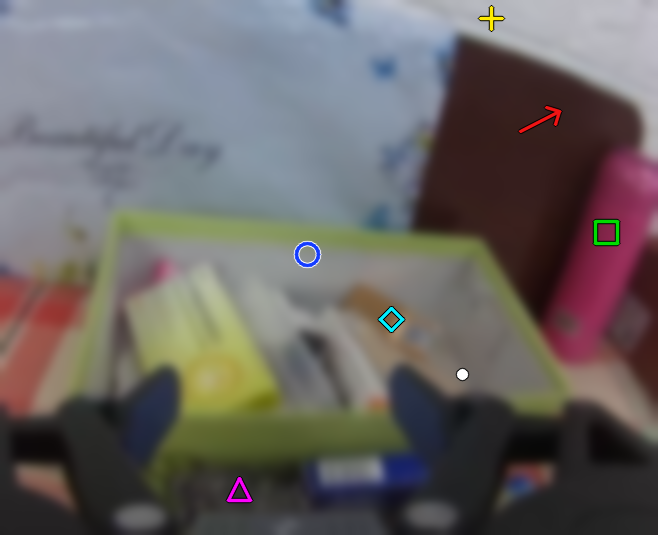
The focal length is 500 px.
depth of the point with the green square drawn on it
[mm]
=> 373
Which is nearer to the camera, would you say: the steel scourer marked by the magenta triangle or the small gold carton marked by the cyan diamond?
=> steel scourer
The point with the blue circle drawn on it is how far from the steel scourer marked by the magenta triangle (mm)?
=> 186
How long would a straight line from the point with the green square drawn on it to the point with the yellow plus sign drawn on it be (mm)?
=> 199
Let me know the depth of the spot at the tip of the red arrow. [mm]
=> 358
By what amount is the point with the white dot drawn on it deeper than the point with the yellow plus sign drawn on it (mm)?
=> 52
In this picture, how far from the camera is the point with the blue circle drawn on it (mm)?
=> 358
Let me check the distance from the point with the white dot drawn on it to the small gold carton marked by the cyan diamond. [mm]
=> 100
